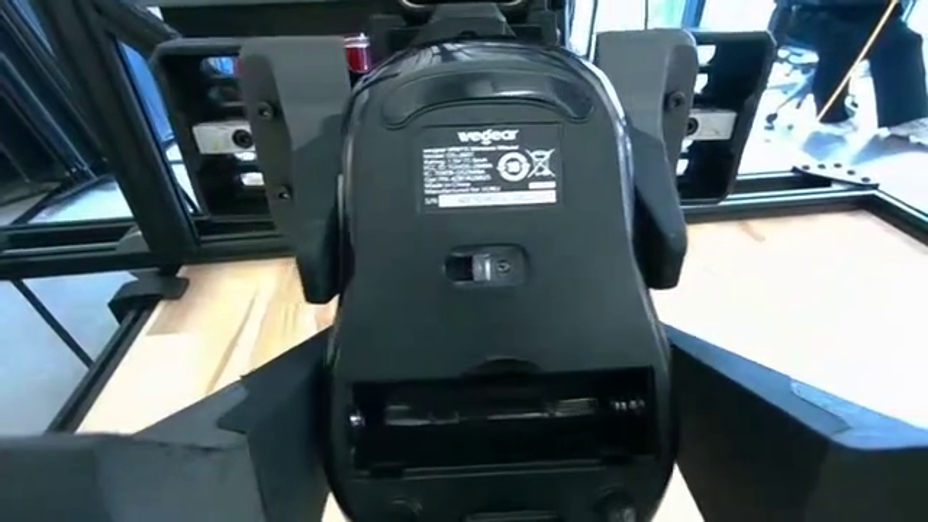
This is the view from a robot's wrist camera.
What distance lies between the mouse at column 493, row 218 and the tips of the gripper?
A: 2 centimetres B: 1 centimetre C: 7 centimetres D: 4 centimetres
Answer: D
